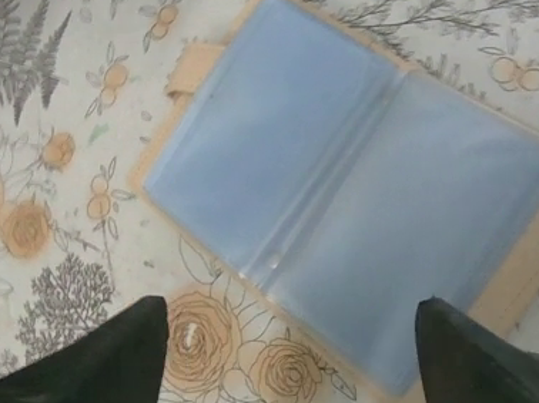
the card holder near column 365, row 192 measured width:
98 millimetres
